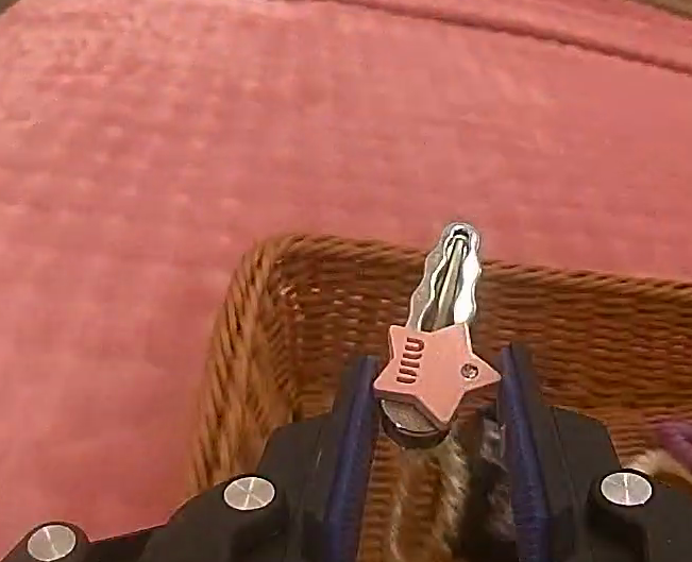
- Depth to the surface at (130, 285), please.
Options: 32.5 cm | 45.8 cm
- 32.5 cm
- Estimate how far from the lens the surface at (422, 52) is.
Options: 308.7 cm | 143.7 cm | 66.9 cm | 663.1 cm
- 66.9 cm
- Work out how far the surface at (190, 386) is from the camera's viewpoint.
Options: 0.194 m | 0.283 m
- 0.283 m
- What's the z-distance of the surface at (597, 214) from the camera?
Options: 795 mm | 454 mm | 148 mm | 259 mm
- 454 mm
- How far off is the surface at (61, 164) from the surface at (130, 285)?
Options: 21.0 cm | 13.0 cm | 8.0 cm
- 13.0 cm
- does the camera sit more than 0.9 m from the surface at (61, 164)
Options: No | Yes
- No
